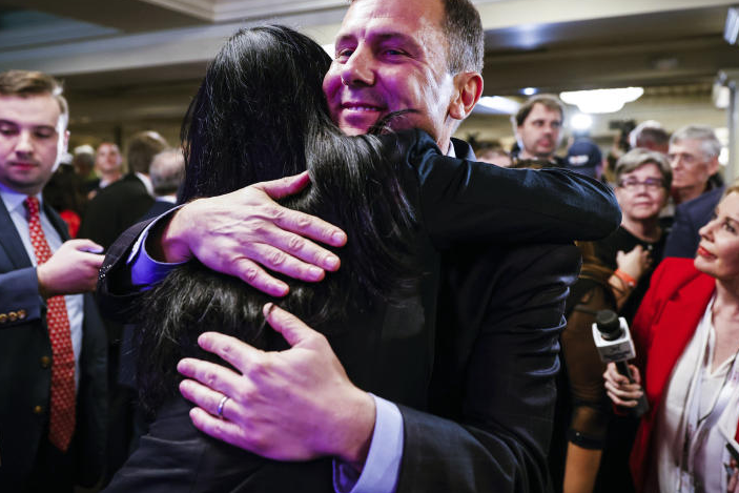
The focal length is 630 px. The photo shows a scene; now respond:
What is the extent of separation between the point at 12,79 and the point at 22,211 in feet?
1.33

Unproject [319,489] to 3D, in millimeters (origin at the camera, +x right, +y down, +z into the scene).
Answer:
(-53, 260, 684)

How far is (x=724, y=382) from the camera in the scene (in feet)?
5.32

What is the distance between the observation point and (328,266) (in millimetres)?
697

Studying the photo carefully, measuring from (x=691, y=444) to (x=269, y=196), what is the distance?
4.57 ft

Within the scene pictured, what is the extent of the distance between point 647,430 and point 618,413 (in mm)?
87

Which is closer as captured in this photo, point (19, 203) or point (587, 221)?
point (587, 221)

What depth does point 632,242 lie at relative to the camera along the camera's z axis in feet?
8.08

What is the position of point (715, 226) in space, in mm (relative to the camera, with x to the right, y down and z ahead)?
(994, -58, 1764)

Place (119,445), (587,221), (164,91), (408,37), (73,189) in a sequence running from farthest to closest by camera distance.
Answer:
(164,91) > (73,189) > (119,445) > (408,37) > (587,221)

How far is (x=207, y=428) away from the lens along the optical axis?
68cm

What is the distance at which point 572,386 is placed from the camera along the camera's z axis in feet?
6.24

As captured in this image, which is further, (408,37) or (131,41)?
(131,41)

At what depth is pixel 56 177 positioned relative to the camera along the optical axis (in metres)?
4.33

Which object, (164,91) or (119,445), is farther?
(164,91)

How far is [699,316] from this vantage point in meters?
1.75

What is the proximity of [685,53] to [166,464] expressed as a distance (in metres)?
6.74

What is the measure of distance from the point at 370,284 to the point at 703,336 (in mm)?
1374

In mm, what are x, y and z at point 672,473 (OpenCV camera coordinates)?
(810, 607, 1647)

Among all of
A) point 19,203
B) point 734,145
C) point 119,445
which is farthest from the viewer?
point 734,145

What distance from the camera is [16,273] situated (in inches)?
63.3

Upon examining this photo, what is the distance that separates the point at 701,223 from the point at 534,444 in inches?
76.0

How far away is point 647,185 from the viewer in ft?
8.15
